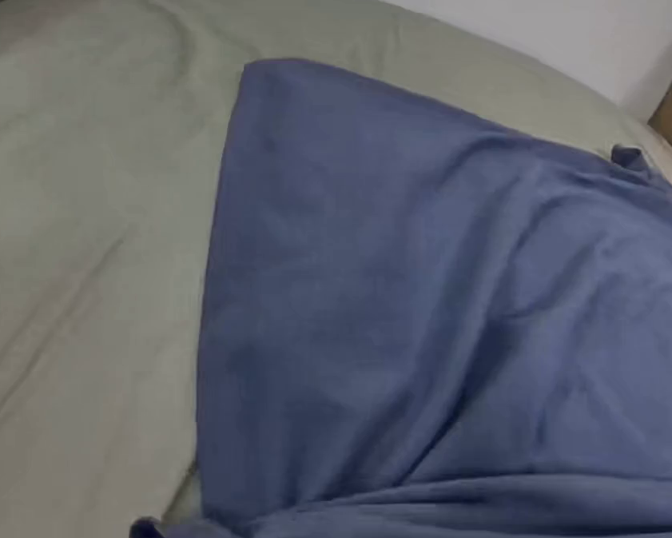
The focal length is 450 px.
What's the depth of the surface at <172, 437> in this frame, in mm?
141 mm
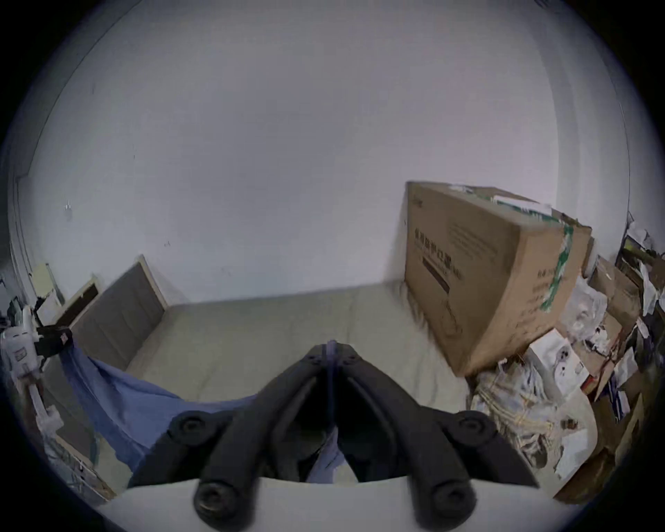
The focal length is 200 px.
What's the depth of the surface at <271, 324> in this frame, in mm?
816 mm
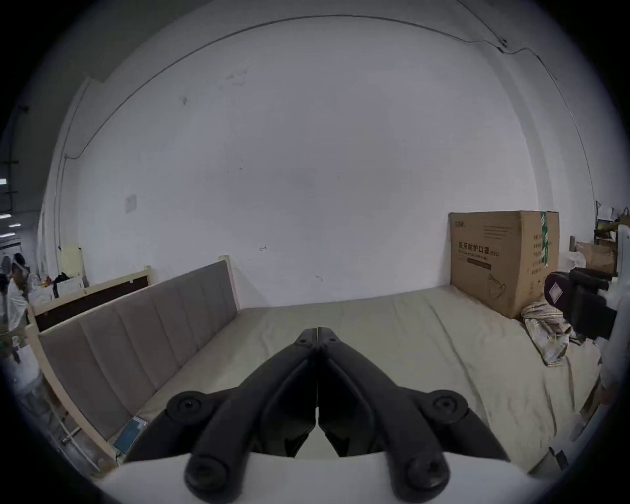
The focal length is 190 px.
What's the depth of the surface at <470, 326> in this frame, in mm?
586 mm
